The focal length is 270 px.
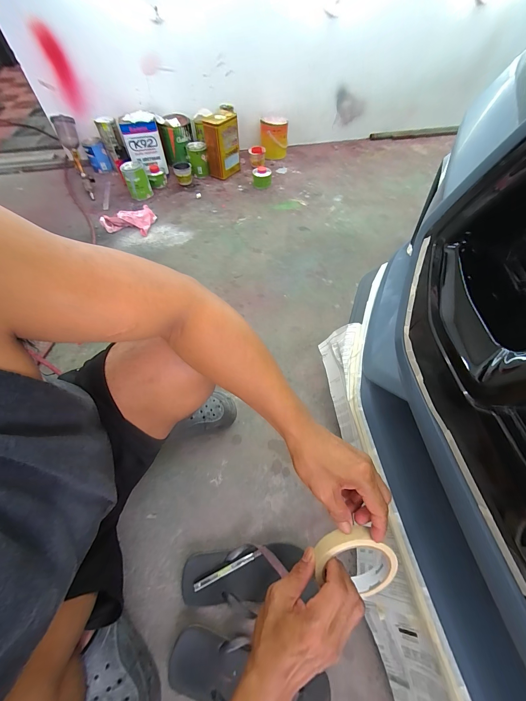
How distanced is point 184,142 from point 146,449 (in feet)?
5.105

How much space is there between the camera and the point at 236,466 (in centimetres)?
65.5

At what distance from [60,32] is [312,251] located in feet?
5.718

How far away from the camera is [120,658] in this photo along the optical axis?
0.440 meters

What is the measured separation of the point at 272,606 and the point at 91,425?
0.978ft

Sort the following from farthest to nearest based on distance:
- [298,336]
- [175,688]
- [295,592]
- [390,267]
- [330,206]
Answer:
[330,206] → [298,336] → [390,267] → [175,688] → [295,592]

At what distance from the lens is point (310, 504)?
607mm

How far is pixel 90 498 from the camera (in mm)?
313

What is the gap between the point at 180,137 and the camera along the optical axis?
1.345 m

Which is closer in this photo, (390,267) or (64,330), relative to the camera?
(64,330)

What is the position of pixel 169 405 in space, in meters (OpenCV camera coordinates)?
(-0.136, 0.080, 0.388)

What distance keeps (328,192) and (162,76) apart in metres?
0.941

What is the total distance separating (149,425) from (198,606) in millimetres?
399

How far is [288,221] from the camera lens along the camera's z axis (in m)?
1.205

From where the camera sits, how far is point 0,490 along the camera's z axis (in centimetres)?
19.8

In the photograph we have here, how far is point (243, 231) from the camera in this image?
3.836ft

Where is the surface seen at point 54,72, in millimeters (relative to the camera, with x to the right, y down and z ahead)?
(-953, -1271, 1214)

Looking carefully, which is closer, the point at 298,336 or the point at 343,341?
the point at 343,341

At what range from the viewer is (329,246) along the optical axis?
1081 mm

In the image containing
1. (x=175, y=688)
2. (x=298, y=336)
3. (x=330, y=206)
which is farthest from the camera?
(x=330, y=206)

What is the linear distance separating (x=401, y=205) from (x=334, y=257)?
0.494m

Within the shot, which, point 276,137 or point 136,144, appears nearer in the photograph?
point 136,144

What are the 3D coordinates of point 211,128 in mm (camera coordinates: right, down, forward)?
(-250, -1068, 1278)
